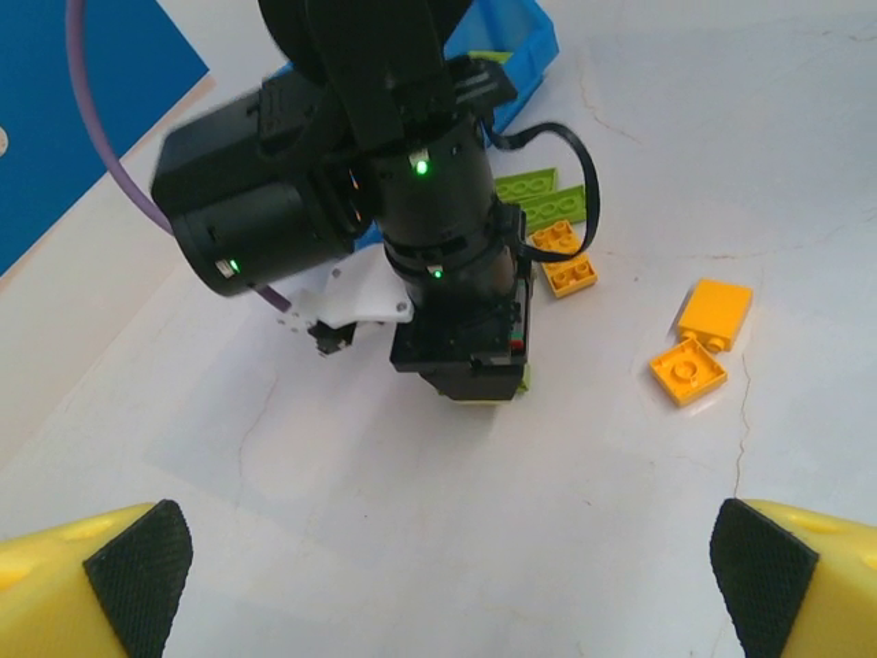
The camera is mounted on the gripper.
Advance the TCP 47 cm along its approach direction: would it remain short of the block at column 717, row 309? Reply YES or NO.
NO

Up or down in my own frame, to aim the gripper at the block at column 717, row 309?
down

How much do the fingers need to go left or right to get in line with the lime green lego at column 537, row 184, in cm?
8.1 cm right

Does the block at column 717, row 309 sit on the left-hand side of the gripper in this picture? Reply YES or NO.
NO

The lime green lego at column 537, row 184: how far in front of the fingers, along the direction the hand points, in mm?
408 mm

